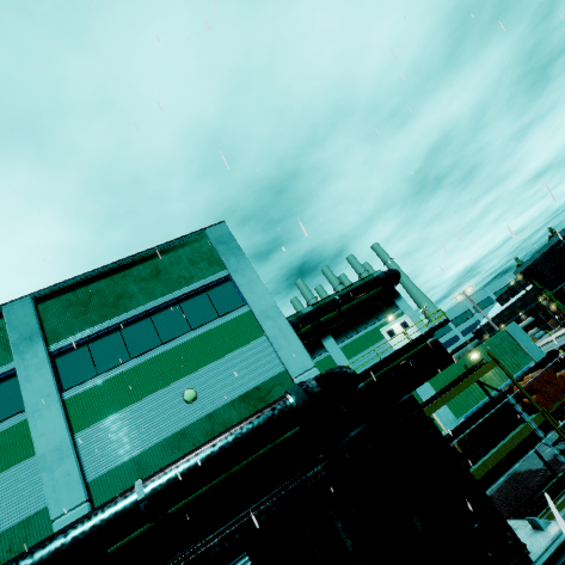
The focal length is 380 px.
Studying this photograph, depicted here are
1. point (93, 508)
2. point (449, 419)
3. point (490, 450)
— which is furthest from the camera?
point (449, 419)

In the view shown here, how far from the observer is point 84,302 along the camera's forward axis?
1467 centimetres

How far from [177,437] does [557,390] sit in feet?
45.2

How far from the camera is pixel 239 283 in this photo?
51.1 feet

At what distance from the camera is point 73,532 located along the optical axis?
10.1 m

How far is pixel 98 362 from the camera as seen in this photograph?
1378cm

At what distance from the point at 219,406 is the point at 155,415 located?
2067 millimetres

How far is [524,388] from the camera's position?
15.0 m

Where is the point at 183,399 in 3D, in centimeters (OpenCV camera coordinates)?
(-335, 386, 1320)

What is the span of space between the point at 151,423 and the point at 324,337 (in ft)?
68.3

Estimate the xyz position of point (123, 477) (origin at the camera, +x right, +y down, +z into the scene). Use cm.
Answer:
(-482, 582, 1211)

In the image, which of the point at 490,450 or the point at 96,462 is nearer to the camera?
the point at 96,462

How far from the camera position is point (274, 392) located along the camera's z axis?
1384 cm

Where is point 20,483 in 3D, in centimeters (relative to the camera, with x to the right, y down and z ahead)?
(-769, 582, 1174)

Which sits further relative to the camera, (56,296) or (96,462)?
(56,296)

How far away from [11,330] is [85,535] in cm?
750

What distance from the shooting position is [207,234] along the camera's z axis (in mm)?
16664

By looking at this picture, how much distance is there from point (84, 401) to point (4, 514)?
3.31m

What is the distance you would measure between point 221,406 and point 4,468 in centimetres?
652

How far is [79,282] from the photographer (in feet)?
49.4

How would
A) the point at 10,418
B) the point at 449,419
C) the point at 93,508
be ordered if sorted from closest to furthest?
the point at 93,508
the point at 10,418
the point at 449,419

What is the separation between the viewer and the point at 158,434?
12778mm

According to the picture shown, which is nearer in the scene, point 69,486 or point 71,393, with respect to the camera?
point 69,486
